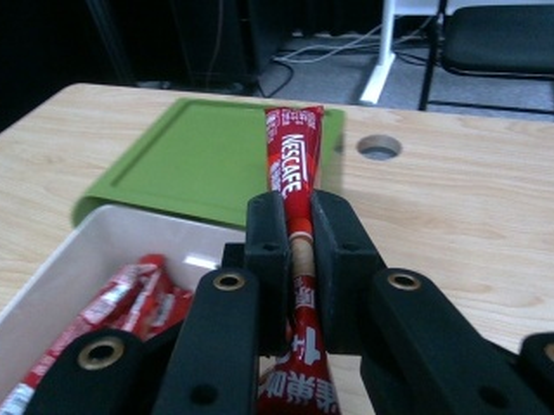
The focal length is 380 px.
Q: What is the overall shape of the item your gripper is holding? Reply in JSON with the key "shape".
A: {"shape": "long and narrow stick"}
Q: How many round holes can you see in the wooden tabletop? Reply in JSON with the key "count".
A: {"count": 1}
Q: the surface at column 291, row 40 further from lens than the red sachet at column 293, row 159
(Y/N)
A: Y.
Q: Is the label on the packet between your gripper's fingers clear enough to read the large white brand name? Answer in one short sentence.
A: Yes, the large white lettering is sharp enough to read as NESCAFE.
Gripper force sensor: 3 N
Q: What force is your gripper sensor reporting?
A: 3 N
